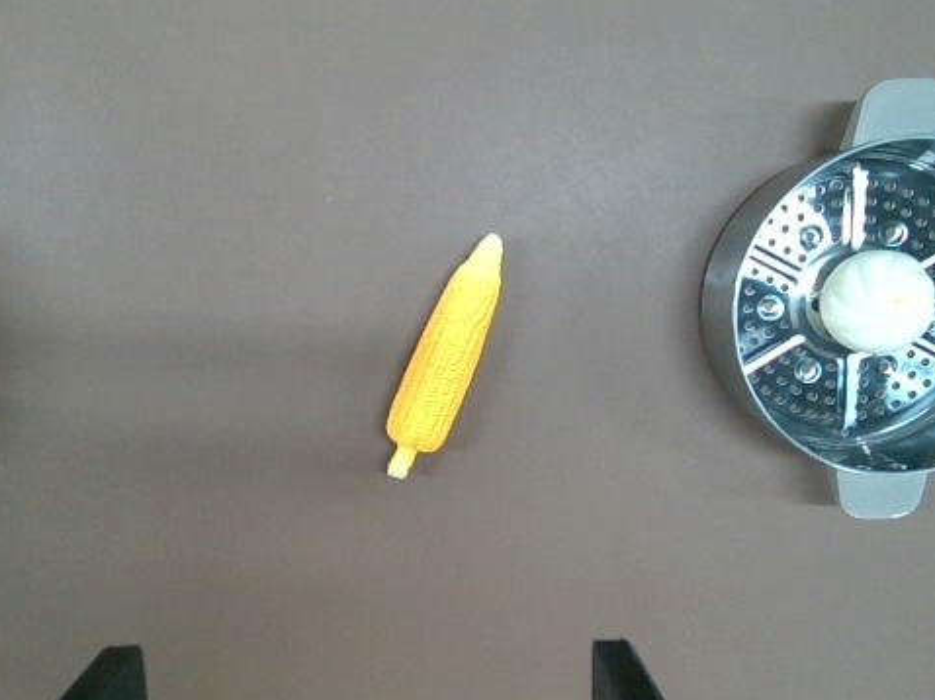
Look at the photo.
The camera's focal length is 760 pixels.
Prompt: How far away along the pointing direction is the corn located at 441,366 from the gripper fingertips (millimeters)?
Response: 430 millimeters from the fingertips.

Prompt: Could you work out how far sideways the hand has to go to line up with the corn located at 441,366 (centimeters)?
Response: That's 3.0 centimeters to the right.

